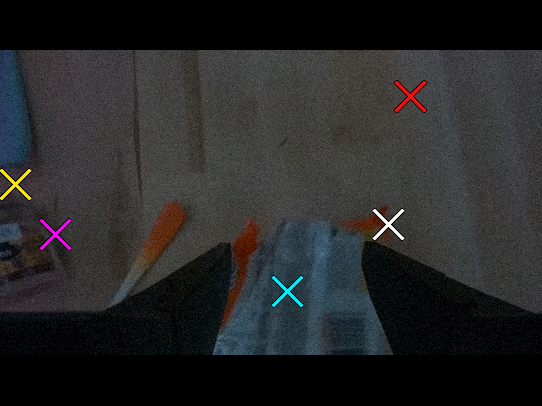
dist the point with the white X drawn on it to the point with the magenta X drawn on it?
Close to 8.6 inches.

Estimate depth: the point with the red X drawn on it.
It's roughly 7.7 inches from the lens.

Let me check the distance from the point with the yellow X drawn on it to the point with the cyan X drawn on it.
7.5 inches

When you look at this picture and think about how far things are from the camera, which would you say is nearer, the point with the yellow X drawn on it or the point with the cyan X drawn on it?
The point with the cyan X drawn on it sits closer.

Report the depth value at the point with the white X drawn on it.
I'd say 7.3 inches.

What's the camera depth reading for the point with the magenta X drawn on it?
Its depth is about 6.9 inches.

